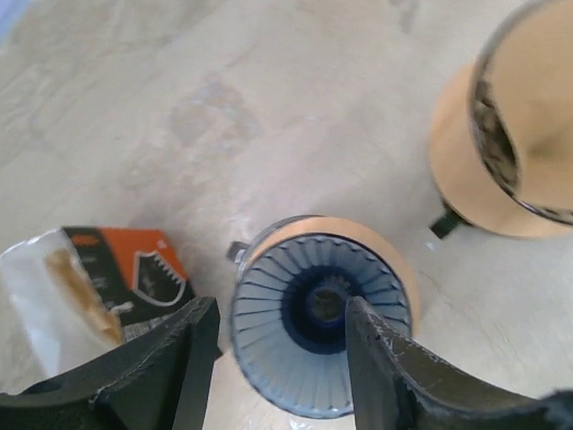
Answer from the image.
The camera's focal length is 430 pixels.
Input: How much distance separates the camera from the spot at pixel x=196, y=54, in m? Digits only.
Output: 0.420
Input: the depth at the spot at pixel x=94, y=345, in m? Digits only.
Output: 0.316
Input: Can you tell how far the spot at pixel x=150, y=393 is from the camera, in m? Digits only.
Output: 0.081
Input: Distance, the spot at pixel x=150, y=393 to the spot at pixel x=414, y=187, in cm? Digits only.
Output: 31.3
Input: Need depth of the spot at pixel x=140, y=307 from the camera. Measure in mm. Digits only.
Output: 312
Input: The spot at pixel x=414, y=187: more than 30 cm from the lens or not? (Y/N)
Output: Y
